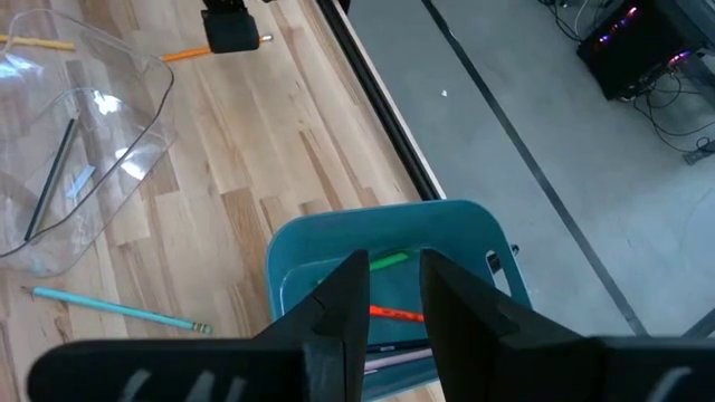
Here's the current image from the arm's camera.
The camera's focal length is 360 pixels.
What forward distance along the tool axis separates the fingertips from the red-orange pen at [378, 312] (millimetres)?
290 millimetres in the pointing direction.

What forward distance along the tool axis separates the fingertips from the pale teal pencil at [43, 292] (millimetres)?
213 millimetres in the pointing direction.

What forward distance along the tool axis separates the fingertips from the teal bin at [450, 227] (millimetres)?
336 millimetres in the pointing direction.

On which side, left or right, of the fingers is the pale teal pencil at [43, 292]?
Left, as far as I can tell.

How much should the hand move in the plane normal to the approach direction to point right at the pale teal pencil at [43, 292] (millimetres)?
It's 338 millimetres left and 158 millimetres down.

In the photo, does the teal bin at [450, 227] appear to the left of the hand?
No.

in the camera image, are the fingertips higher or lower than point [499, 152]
The fingertips are lower in the camera image.

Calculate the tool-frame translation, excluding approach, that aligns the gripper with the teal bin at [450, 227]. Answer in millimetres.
Go 101 millimetres right and 141 millimetres down.

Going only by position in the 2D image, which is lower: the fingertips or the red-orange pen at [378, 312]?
In the 2D image, the red-orange pen at [378, 312] appears lower than the fingertips.

